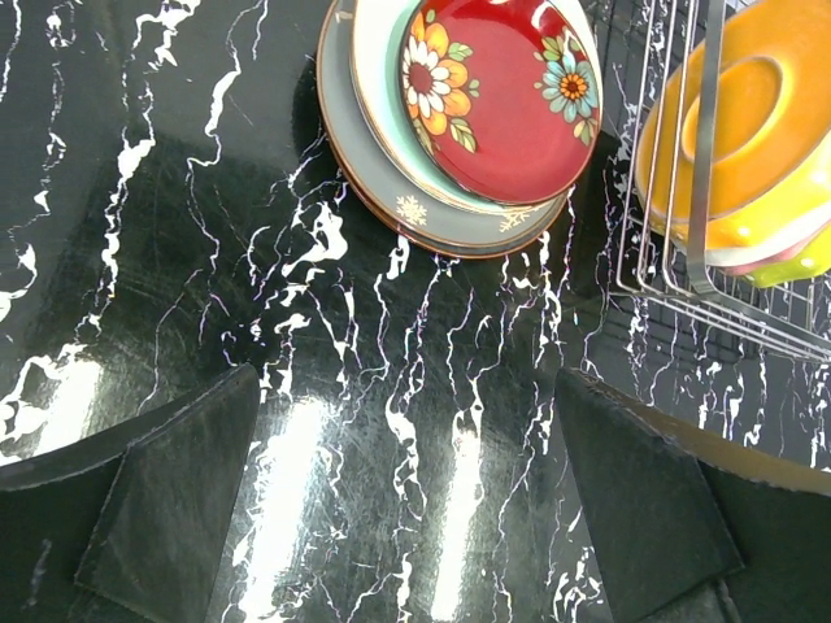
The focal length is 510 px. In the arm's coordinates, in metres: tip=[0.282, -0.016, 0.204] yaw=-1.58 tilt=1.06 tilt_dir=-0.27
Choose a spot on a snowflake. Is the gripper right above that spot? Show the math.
Snowflake: at (408, 208)
Spot straight below the gripper: (284, 382)
Error right in the picture: about 0.068 m
Error up in the picture: about 0.115 m
Picture right, in the arm's axes = (cos(yaw), sin(yaw)) = (cos(-1.58), sin(-1.58)) = (-0.009, -1.000)
Picture up, in the arm's axes = (-sin(yaw), cos(yaw)) = (1.000, -0.009)
Move = error right * picture right + error up * picture up = 0.068 * (-0.009, -1.000) + 0.115 * (1.000, -0.009) = (0.114, -0.069) m
Target = tip + move = (0.282, -0.016) + (0.114, -0.069) = (0.396, -0.085) m
Distance to move = sqrt(0.114^2 + (-0.069)^2) = 0.133 m
Lined up (within 0.02 m)? 0.133 >= 0.02, so no
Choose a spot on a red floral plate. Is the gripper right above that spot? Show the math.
Red floral plate: at (500, 91)
Spot straight below the gripper: (284, 382)
Error right in the picture: about 0.129 m
Error up in the picture: about 0.205 m
Picture right, in the arm's axes = (cos(yaw), sin(yaw)) = (cos(-1.58), sin(-1.58)) = (-0.009, -1.000)
Picture up, in the arm's axes = (-sin(yaw), cos(yaw)) = (1.000, -0.009)
Move = error right * picture right + error up * picture up = 0.129 * (-0.009, -1.000) + 0.205 * (1.000, -0.009) = (0.204, -0.131) m
Target = tip + move = (0.282, -0.016) + (0.204, -0.131) = (0.486, -0.147) m
Distance to move = sqrt(0.204^2 + (-0.131)^2) = 0.242 m
Lined up (within 0.02 m)? 0.242 >= 0.02, so no
